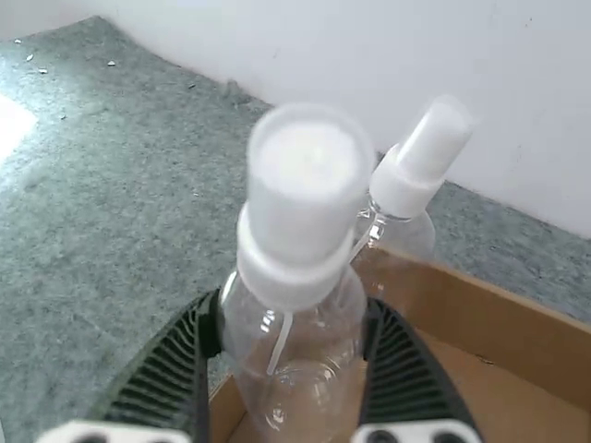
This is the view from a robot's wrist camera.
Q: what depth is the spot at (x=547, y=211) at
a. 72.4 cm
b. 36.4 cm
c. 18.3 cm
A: b.
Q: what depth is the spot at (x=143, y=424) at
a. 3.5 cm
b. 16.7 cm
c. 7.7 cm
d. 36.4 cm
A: c.
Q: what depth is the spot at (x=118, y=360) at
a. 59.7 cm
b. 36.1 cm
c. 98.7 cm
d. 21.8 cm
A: d.
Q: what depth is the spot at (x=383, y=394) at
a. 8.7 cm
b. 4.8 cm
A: a.
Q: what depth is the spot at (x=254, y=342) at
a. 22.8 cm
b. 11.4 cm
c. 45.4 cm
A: b.
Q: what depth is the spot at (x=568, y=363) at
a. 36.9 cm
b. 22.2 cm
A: b.
